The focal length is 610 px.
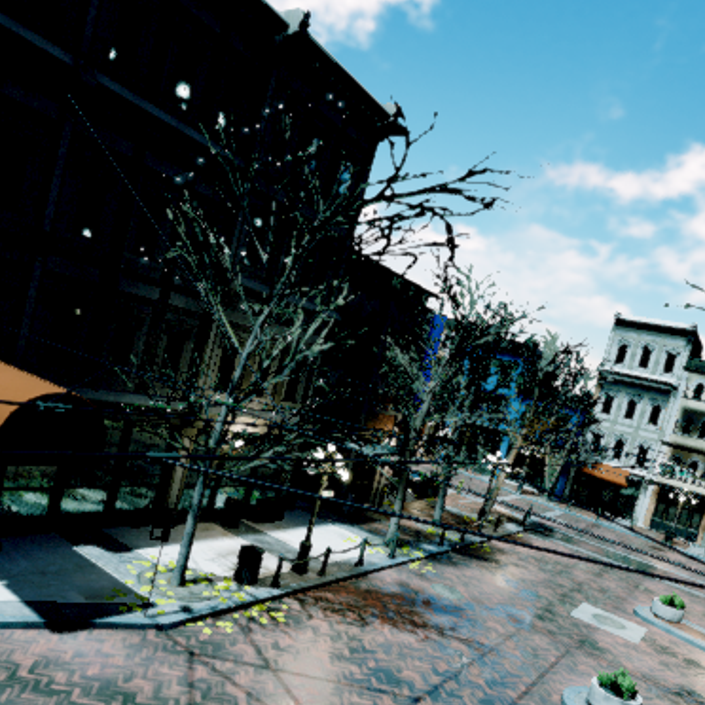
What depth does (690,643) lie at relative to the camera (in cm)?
1899

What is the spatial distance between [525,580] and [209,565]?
12295 mm

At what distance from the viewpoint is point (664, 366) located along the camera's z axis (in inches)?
1710

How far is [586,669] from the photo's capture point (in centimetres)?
1479

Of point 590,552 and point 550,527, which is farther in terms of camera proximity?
point 550,527

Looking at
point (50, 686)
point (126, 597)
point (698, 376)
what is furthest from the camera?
point (698, 376)

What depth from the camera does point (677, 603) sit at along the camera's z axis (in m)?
20.3

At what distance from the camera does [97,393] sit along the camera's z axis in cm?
1450

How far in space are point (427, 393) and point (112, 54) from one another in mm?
12885

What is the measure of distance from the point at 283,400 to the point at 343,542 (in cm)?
521

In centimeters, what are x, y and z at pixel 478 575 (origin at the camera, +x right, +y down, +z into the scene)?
(440, 793, 2066)

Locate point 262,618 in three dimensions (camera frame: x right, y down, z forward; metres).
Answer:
(-2.02, 6.02, 12.96)

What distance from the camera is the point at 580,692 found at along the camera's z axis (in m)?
13.1

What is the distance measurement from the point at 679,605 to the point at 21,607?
2019 cm

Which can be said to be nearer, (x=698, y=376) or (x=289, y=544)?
(x=289, y=544)

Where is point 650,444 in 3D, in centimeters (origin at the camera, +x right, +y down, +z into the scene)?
(2097, 680, 4281)

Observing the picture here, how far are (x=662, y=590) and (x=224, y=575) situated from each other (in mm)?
20307

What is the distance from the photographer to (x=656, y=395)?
43.5 meters

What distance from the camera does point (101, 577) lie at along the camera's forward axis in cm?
1268

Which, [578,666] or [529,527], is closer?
[578,666]

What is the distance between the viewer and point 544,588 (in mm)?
21129

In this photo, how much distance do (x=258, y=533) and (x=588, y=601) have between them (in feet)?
39.3

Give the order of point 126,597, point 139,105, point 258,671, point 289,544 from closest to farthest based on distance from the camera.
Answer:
point 258,671
point 126,597
point 139,105
point 289,544
